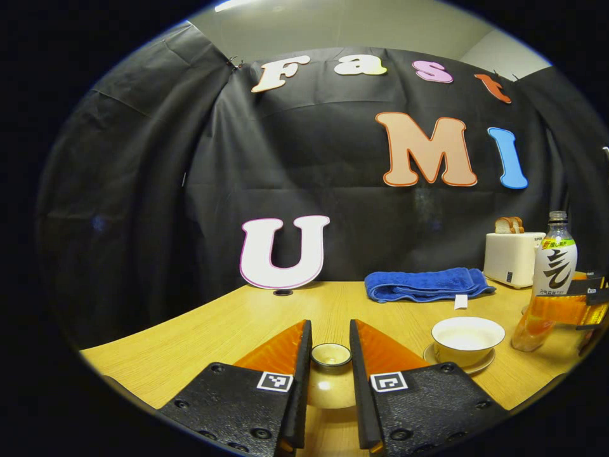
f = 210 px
From where the picture was taken, the spot at (262, 242) is about 70.2 cm away.
The distance from the camera to the spot at (176, 194) minus the distance to the uncovered teacup at pixel (467, 336) comes out to 47.8 cm.
Of the spot at (421, 211) and the blue towel at pixel (427, 284), the camera is farther from the spot at (421, 211).
The spot at (501, 259) lies at roughly 40.1 cm from the camera.
From the lens, the spot at (180, 261) is about 62.2 cm away.
From the viewpoint of this photo, the spot at (296, 181) is 77.7 cm away.
The estimated distance from the uncovered teacup at pixel (467, 336) to the blue towel at pixel (427, 284) is 35.1 cm.
